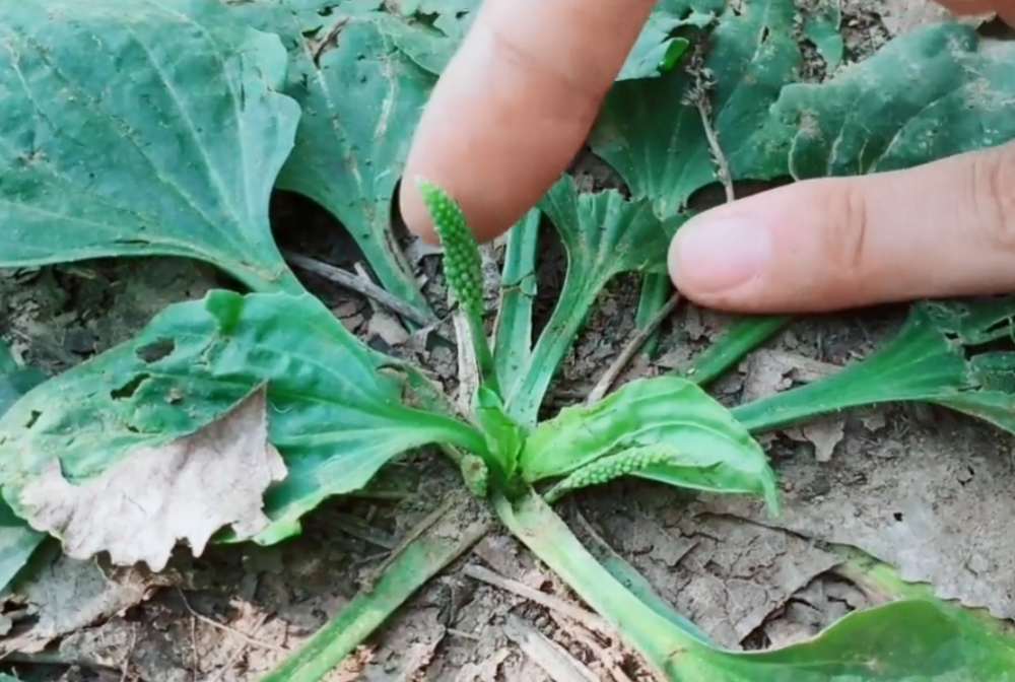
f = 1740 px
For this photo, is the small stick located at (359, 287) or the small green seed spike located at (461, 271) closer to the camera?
the small green seed spike

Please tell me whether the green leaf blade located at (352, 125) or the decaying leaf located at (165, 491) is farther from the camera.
the green leaf blade

